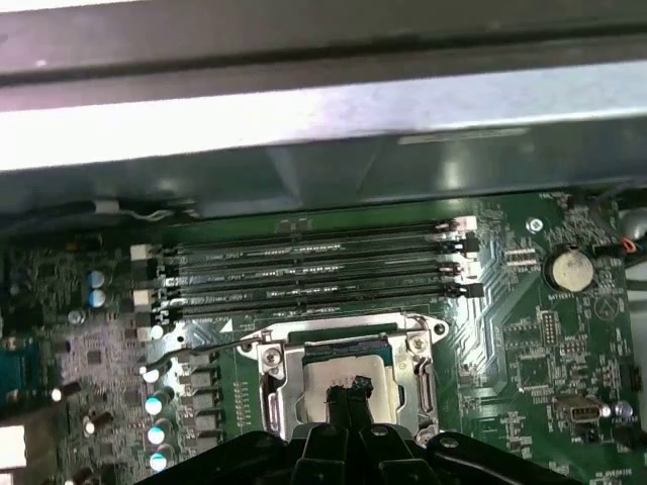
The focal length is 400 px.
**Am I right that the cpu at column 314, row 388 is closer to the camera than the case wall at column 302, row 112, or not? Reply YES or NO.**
NO

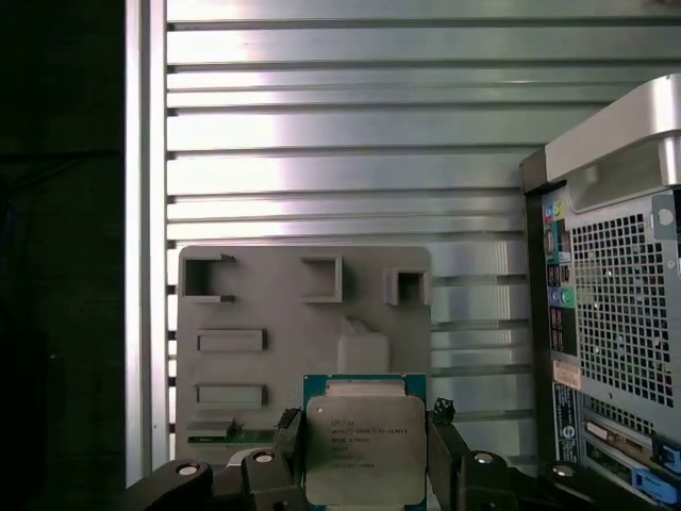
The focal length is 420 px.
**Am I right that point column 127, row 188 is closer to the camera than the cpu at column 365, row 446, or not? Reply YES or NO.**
NO

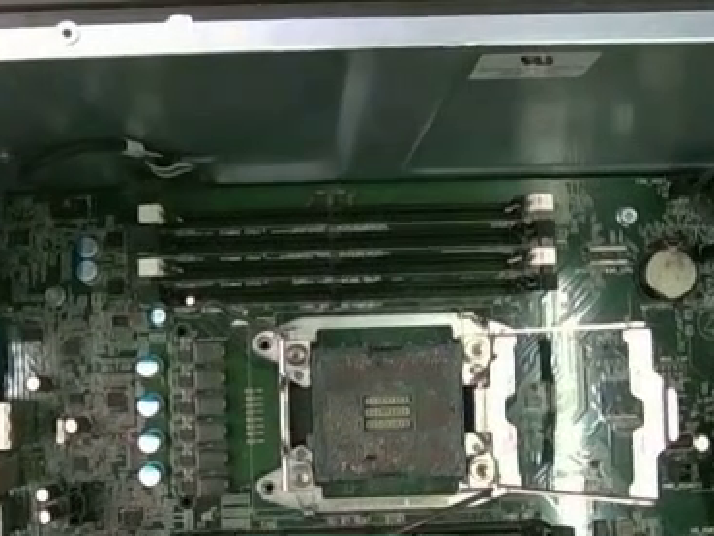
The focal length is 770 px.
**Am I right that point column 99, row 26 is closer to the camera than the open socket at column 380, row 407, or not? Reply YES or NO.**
YES

